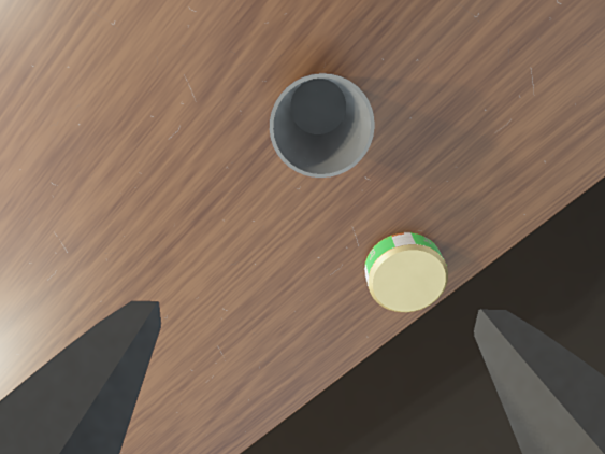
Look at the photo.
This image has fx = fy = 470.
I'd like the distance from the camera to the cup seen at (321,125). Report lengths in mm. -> 456
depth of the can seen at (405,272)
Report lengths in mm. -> 495
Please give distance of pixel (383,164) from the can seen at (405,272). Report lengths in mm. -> 116
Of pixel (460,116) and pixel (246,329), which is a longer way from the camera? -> pixel (246,329)
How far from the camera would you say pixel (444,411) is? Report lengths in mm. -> 767
